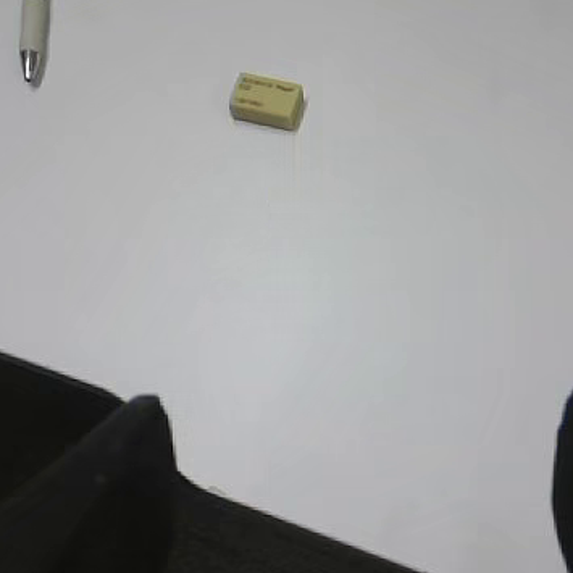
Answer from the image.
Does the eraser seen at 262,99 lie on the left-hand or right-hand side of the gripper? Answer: left
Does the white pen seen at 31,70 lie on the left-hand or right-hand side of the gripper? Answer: left
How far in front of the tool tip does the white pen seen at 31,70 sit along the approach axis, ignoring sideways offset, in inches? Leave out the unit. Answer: 12.3
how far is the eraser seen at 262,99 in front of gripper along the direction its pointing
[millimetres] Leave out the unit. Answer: 286
